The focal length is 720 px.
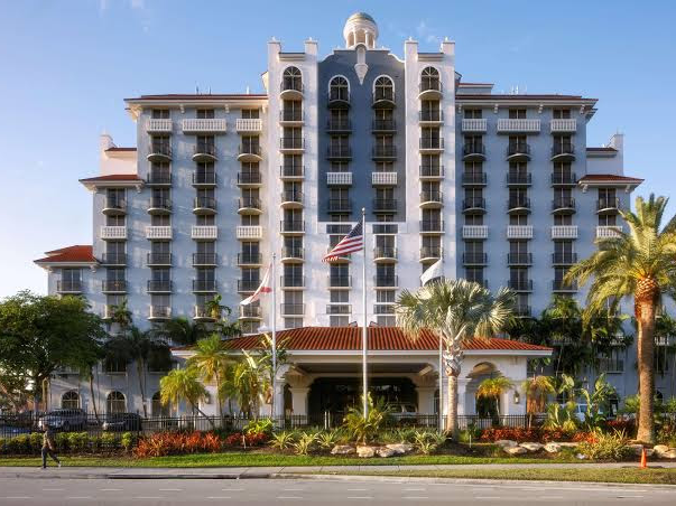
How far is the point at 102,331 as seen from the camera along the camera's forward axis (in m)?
60.1

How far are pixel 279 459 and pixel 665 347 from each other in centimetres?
4892

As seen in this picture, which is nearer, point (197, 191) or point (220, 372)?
point (220, 372)

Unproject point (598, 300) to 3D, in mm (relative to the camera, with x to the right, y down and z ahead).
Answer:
(12183, 2230, 33568)

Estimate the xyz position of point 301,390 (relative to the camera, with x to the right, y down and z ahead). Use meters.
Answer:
(-2.75, 10.20, 53.65)

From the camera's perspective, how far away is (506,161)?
232 ft

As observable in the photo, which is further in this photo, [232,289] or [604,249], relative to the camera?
[232,289]

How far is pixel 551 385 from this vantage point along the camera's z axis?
1485 inches

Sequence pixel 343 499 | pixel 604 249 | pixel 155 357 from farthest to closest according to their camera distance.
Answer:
pixel 155 357, pixel 604 249, pixel 343 499

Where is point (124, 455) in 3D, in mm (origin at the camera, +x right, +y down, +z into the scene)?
(-8779, 8342, 29897)

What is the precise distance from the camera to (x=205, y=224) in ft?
230

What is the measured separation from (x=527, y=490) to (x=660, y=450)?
10.8 metres

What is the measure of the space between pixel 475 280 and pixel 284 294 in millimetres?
18162

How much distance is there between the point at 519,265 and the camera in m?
68.6

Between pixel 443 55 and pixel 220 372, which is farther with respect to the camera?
pixel 443 55

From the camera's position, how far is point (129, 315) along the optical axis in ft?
219

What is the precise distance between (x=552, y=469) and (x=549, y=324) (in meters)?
40.1

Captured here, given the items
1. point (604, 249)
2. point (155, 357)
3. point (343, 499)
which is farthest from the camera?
point (155, 357)

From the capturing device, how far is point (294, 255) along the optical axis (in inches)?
2616

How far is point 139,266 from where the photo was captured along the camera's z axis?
69.5 m

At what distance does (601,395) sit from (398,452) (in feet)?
38.0

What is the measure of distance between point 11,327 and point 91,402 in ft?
60.6

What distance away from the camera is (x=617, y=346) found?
6506cm
